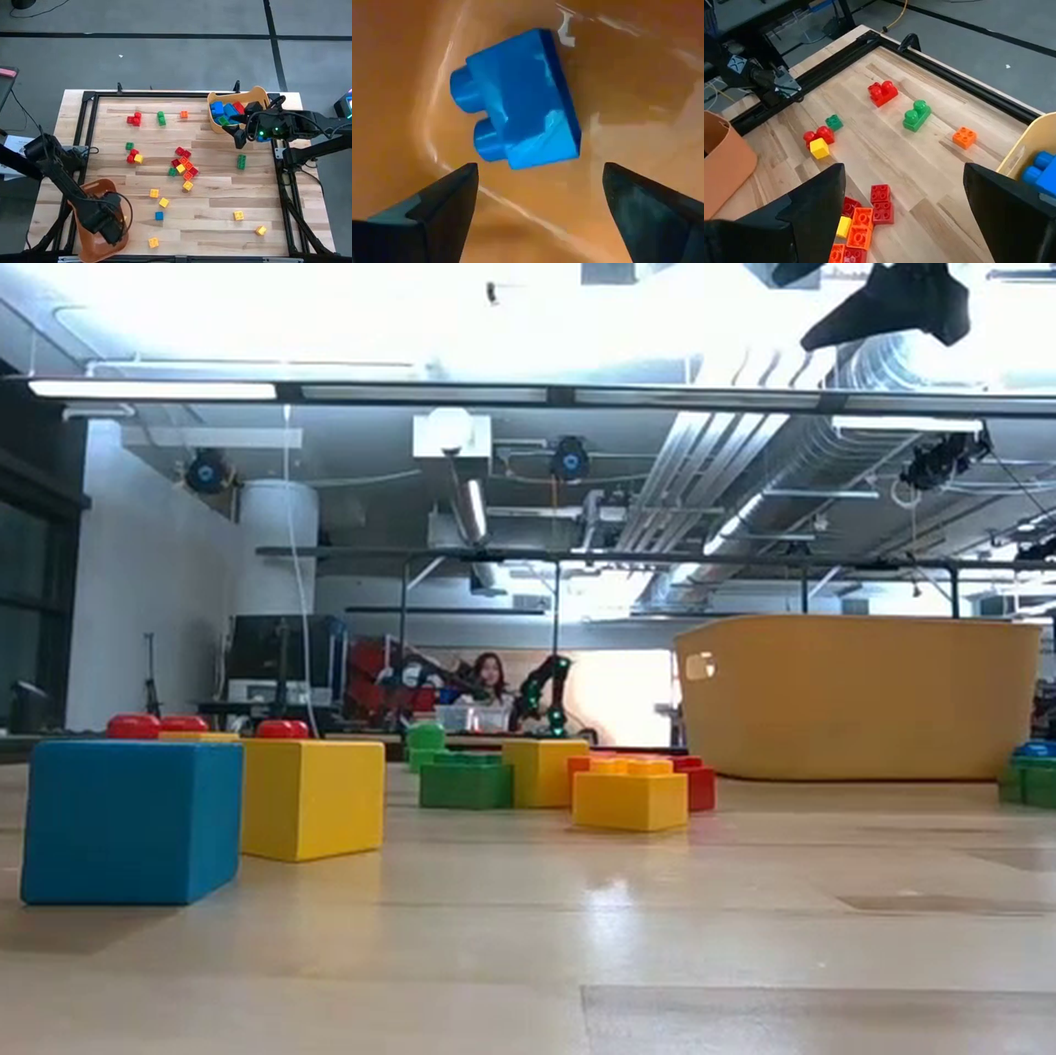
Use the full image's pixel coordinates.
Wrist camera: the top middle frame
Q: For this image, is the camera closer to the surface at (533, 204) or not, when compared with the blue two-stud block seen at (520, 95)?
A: no
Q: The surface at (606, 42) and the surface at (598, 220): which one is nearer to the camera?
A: the surface at (606, 42)
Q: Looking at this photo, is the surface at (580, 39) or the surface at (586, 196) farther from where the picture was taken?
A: the surface at (586, 196)
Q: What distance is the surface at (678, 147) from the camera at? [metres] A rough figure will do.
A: approx. 0.14 meters
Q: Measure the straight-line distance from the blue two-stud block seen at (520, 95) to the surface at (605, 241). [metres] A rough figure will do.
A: approx. 0.14 meters
